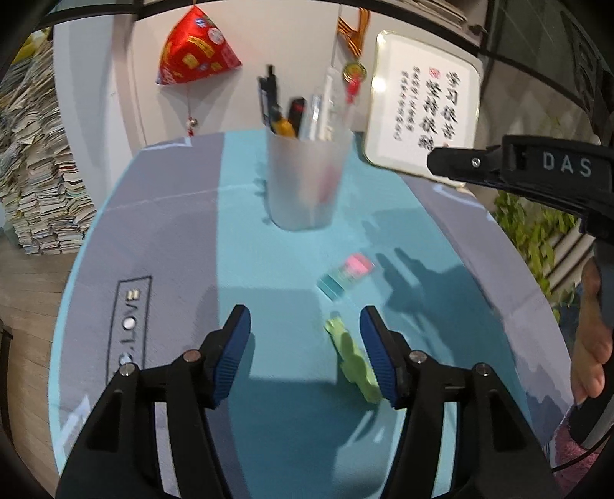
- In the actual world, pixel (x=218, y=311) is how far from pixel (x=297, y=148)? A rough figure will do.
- 134 millimetres.
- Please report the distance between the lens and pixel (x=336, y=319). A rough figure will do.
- 164 millimetres.
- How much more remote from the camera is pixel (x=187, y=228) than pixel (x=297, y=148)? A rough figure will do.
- 53 millimetres.
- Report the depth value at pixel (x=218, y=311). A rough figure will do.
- 164 millimetres.
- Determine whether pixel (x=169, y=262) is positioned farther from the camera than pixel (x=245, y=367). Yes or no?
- Yes.
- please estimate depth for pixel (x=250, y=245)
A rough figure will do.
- 209 millimetres.
